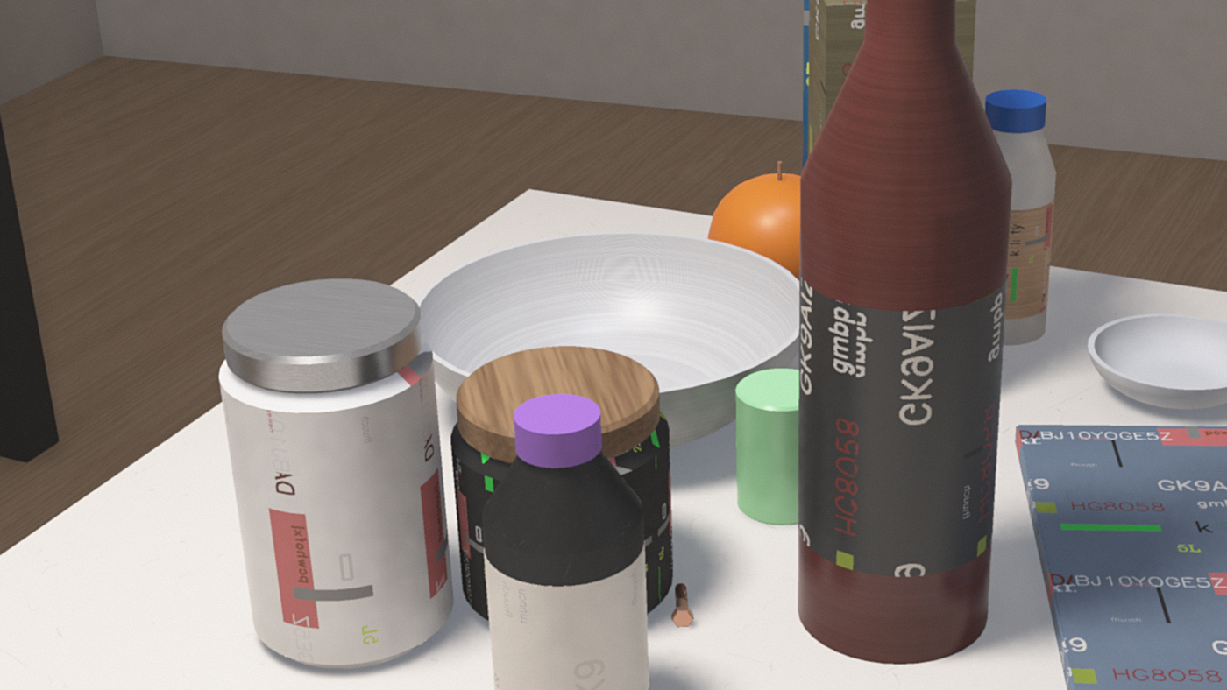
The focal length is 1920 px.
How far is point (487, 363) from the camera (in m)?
0.781
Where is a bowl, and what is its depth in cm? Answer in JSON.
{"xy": [624, 310], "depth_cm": 99.9}
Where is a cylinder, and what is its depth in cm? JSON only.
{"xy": [768, 446], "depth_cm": 82.4}
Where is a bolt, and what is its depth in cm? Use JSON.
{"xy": [682, 608], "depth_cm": 77.0}
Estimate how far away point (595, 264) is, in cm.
100.3
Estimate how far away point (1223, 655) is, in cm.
72.5
